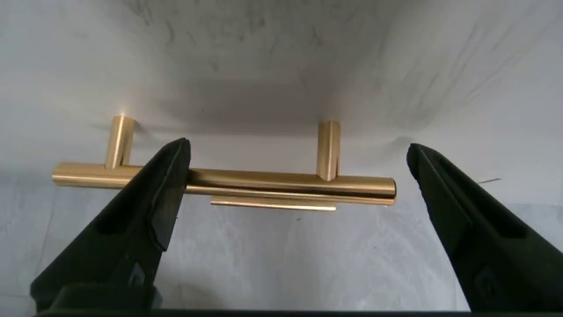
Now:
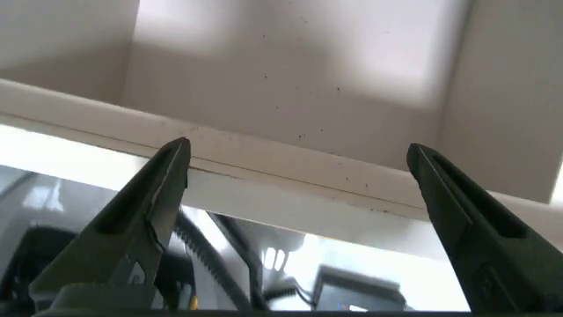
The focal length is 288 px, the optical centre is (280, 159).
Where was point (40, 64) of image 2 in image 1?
out of view
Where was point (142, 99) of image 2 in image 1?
out of view
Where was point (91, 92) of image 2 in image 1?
out of view
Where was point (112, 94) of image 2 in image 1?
out of view
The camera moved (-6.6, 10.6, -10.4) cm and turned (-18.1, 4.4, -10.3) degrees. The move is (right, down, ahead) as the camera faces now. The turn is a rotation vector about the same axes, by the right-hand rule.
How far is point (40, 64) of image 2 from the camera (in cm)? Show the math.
Same point in image 1: out of view, so can't triangulate
Estimated depth ≈ 19.6 cm
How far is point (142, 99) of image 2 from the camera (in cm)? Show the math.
Same point in image 1: out of view, so can't triangulate
Estimated depth ≈ 29.1 cm
